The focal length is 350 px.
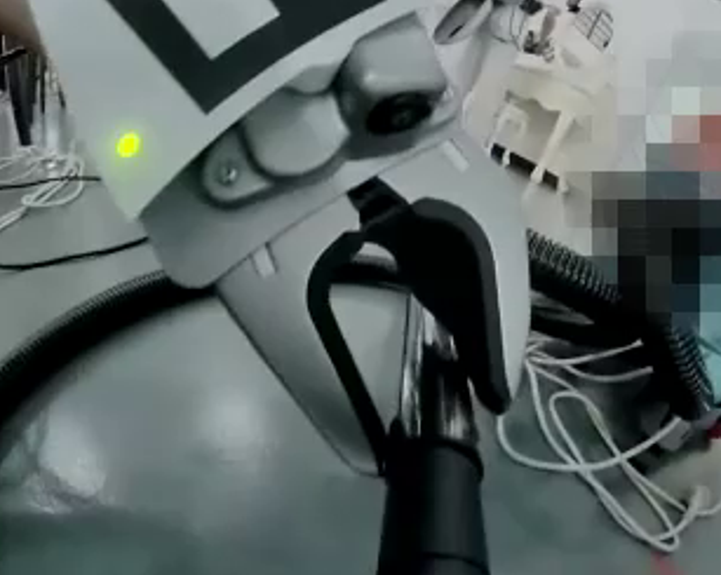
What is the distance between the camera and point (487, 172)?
0.127 m

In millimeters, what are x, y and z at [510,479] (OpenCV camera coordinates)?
(140, 176, 277)

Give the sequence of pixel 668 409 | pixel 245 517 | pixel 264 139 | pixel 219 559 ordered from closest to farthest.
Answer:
pixel 264 139 → pixel 219 559 → pixel 245 517 → pixel 668 409

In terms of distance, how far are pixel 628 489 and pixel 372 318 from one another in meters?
0.387

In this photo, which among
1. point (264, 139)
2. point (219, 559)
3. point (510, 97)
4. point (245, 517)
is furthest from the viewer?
point (510, 97)

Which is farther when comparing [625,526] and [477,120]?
[477,120]

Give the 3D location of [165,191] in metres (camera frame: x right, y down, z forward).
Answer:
(-0.056, -0.030, 0.106)

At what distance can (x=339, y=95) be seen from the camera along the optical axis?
4.13 inches

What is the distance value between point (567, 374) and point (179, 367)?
48.5cm

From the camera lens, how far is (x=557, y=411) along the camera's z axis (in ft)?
1.237

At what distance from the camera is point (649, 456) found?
29.1cm

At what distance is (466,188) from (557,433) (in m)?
0.349

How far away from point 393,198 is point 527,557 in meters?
0.284

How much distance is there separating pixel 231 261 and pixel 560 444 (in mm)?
382

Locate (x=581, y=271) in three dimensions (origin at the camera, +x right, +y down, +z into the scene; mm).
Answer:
(152, -20, 226)

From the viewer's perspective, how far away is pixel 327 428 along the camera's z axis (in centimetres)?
11.9

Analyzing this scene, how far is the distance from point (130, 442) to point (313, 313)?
0.826 ft

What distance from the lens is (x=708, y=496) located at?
0.254 meters

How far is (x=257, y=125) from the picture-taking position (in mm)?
102

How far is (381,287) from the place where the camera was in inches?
21.69

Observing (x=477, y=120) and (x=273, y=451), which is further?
(x=477, y=120)

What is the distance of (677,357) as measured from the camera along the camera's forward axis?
0.587 ft
